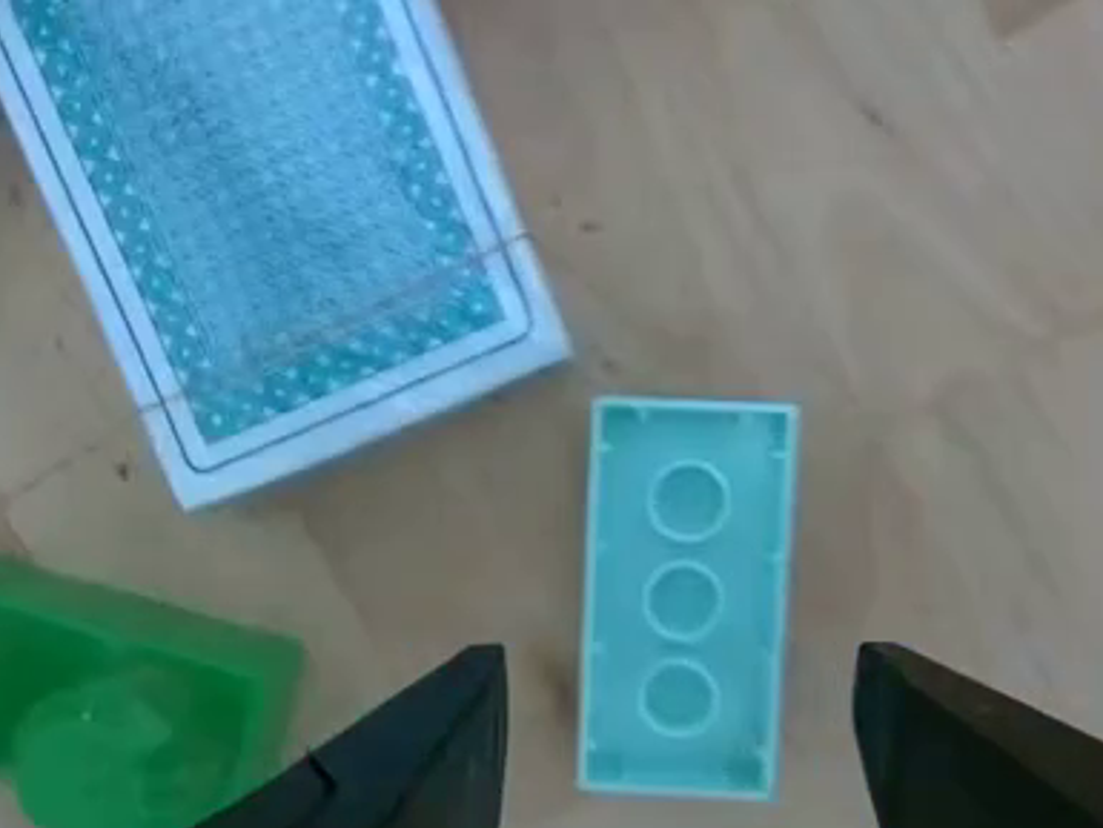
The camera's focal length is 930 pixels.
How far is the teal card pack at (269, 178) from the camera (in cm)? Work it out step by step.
True size ≈ 6.5 cm
Edge pixels: (74, 261), (470, 94)
Size in pixels = √((470 - 74)² + (261 - 94)²) = 430 px
Distance = focal length · true size / size in pixels = 930 · 6.5 / 430 = 14.1 cm
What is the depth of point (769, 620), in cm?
13.7
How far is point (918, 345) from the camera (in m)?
0.150
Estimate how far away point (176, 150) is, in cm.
13.7
